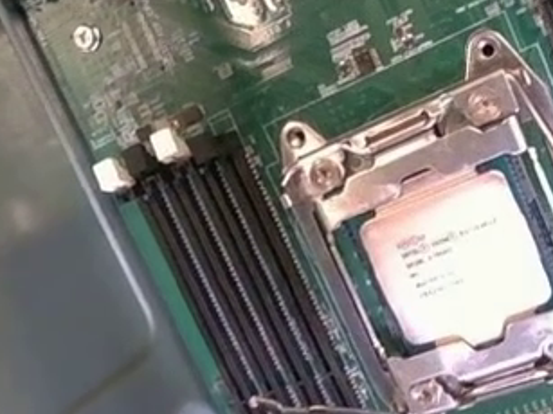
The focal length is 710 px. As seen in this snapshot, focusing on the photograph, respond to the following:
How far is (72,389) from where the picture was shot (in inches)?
7.20

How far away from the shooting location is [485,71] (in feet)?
0.597

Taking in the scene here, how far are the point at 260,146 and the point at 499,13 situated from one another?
74 millimetres

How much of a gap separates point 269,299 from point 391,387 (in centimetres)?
4.5

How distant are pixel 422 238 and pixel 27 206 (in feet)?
0.351

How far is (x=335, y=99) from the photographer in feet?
0.648

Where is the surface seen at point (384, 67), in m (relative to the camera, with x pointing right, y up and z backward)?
(0.029, 0.037, -0.191)

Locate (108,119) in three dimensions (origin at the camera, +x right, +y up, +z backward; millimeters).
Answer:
(-51, 26, -221)

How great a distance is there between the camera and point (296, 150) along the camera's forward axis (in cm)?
20.3

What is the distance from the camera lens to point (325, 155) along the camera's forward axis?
19.7 cm

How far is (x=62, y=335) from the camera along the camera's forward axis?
0.616 ft

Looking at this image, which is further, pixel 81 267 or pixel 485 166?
pixel 81 267

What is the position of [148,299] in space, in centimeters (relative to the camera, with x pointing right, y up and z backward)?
(-4.0, -2.9, -22.4)

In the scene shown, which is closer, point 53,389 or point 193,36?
point 53,389

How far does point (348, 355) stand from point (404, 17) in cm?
9.8

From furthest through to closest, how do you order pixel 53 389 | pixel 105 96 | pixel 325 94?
pixel 105 96 → pixel 325 94 → pixel 53 389

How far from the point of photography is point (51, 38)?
222mm

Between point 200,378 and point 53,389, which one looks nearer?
point 53,389

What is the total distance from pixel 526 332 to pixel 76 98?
0.491 ft

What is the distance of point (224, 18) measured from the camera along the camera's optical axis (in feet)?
0.667

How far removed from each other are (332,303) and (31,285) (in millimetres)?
83

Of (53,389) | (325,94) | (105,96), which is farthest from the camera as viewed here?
(105,96)

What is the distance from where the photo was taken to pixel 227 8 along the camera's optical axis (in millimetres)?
202
